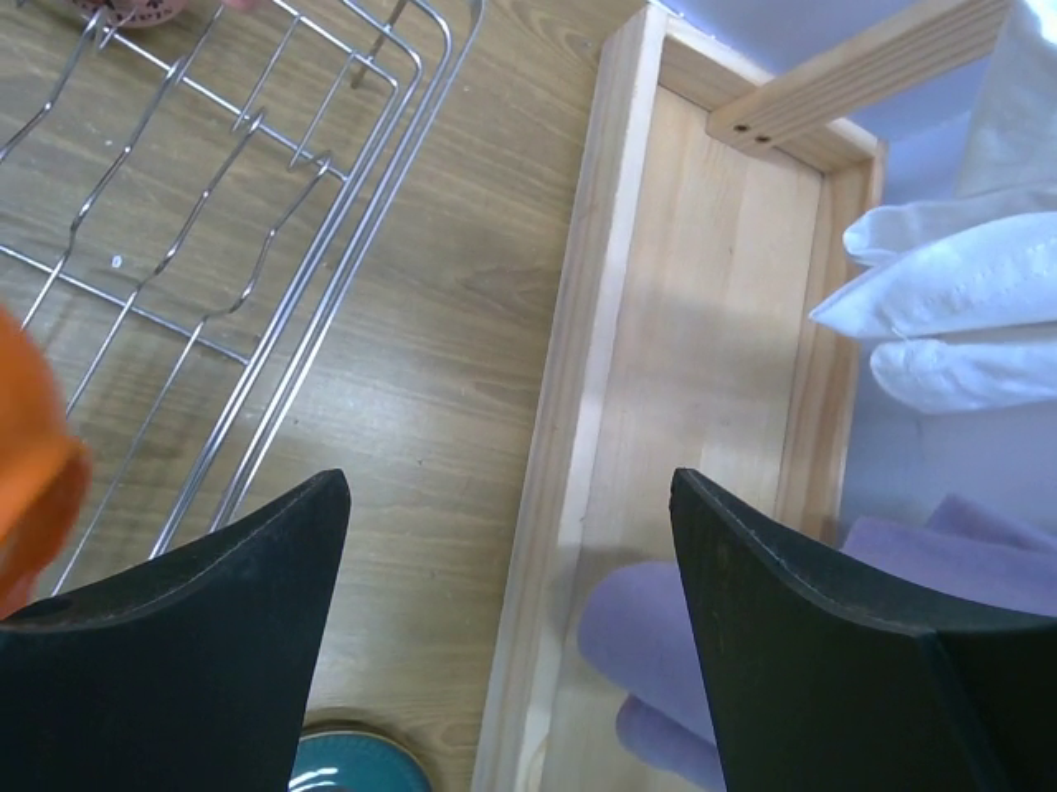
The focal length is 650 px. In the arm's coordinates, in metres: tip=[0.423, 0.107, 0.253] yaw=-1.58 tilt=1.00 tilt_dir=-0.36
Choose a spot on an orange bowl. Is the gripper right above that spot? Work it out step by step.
Orange bowl: at (45, 471)
Going straight down, the gripper lands at: (325, 452)
Error right in the image: about -0.090 m
Error up in the image: about 0.006 m, ignoring height (the point only appears below the landing spot because of the viewpoint)
Image right, in the arm's axes = (cos(yaw), sin(yaw)) = (cos(-1.58), sin(-1.58)) = (-0.009, -1.000)
Image up, in the arm's axes = (-sin(yaw), cos(yaw)) = (1.000, -0.009)
Move = error right * image right + error up * image up = -0.090 * (-0.009, -1.000) + 0.006 * (1.000, -0.009) = (0.007, 0.090) m
Target = tip + move = (0.423, 0.107) + (0.007, 0.090) = (0.430, 0.197) m
Length of the move = sqrt(0.007^2 + 0.090^2) = 0.090 m
Lined up (within 0.02 m)? 0.090 >= 0.02, so no
